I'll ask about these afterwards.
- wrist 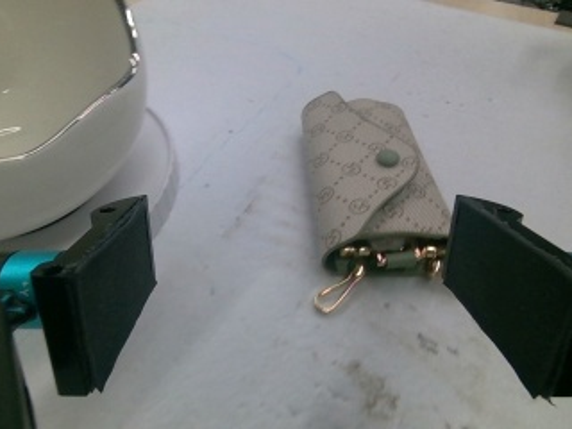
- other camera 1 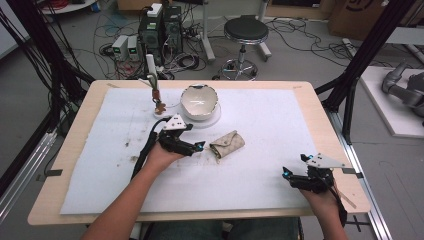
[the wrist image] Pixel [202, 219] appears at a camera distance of 7 inches.
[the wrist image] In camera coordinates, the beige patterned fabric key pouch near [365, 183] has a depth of 7 inches.
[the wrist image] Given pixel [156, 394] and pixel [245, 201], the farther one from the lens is pixel [245, 201].
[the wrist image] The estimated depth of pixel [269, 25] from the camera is 14 inches.
